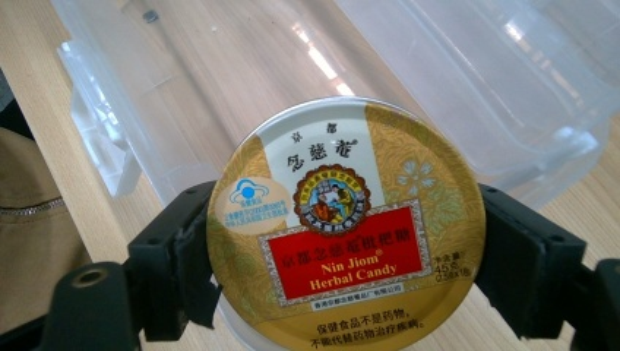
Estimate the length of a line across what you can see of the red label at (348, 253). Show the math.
Real size ≈ 3.1 cm
Edges: (277, 269), (417, 238)
Apparent size = √((417 − 277)² + (269 − 238)²) = 143 px
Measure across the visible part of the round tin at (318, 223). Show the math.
Real size ≈ 6.0 cm
Edges: (208, 223), (484, 223)
Apparent size = 484 − 208 = 276 px
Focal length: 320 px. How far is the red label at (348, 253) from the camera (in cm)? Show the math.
Depth = focal length × real size / apparent size = 320 × 3.1 / 143 = 6.9 cm
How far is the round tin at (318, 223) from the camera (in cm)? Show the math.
Depth = focal length × real size / apparent size = 320 × 6.0 / 276 = 7.0 cm
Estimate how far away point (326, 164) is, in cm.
6.5
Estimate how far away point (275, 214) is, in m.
0.068
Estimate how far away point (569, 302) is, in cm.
6.0
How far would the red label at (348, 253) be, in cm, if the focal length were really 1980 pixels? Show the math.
Depth = focal length × real size / apparent size = 1980 × 3.1 / 143 = 42.9 cm
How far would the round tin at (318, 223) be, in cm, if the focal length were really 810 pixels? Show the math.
Depth = focal length × real size / apparent size = 810 × 6.0 / 276 = 17.6 cm
